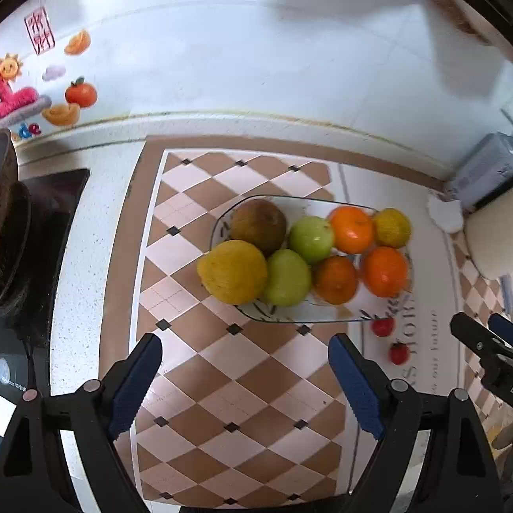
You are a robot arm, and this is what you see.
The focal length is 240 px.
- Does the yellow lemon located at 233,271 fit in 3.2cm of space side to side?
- no
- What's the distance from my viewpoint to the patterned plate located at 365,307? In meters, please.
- 0.277m
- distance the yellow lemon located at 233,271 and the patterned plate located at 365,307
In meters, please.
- 0.182m
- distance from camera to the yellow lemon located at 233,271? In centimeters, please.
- 20.9cm
